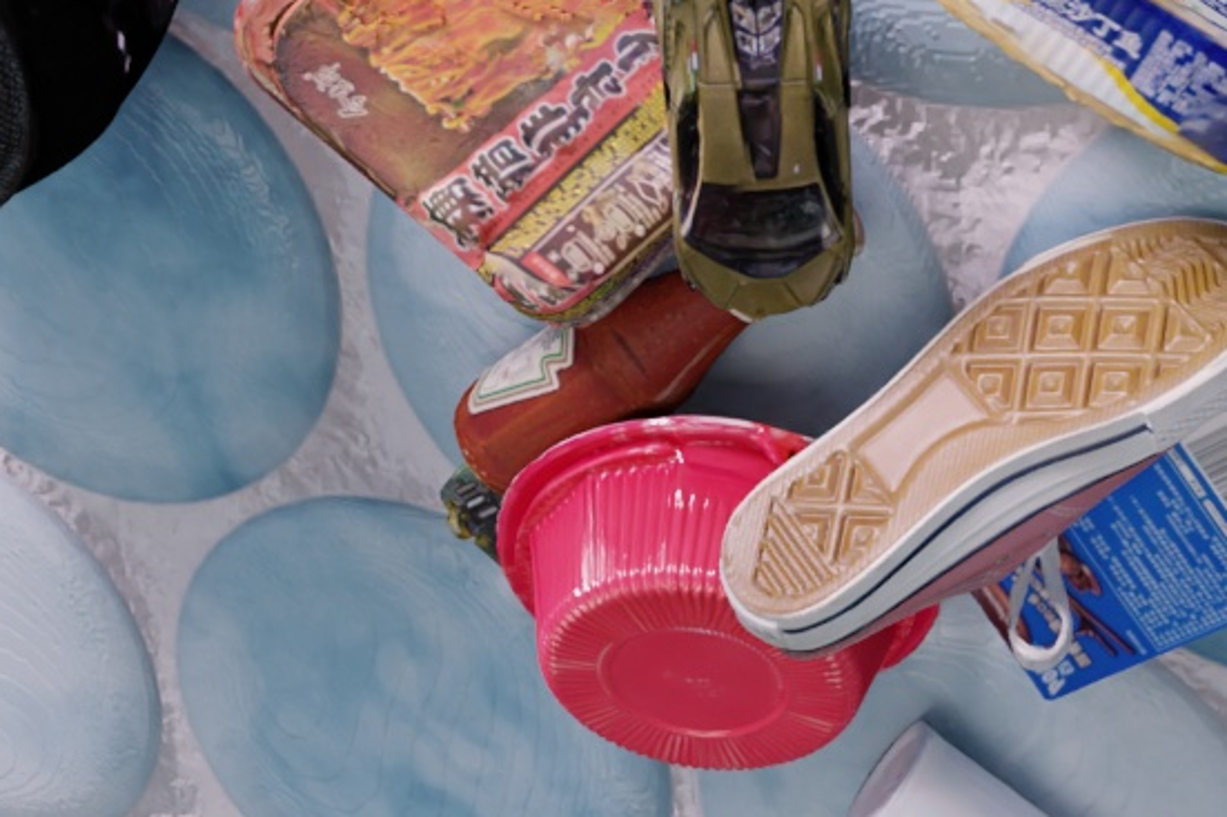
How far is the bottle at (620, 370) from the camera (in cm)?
84.6
